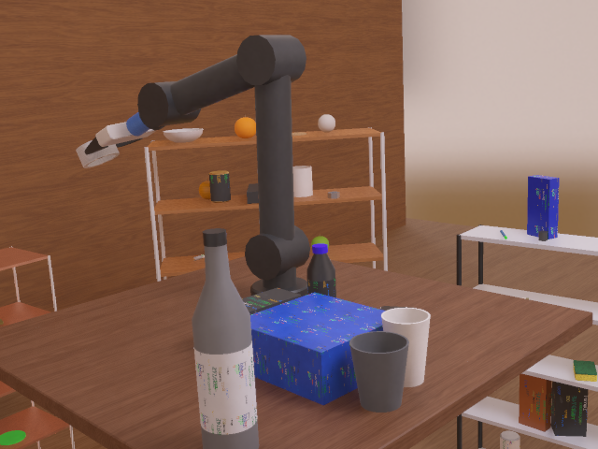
depth order the point at x=307, y=250 vs the box at x=310, y=344 - farther ... the point at x=307, y=250
the point at x=225, y=306 depth from viewpoint ... 90.3 cm
the cup at x=414, y=338 camera range ... 110.1 cm
camera-nearest of the point at x=292, y=284 and the bottle at x=223, y=354 ... the bottle at x=223, y=354
the point at x=306, y=364 camera distance ... 108.9 cm
closest to lens, the point at x=171, y=420 or the point at x=242, y=134 ... the point at x=171, y=420
depth of the point at x=131, y=335 ... 141.1 cm
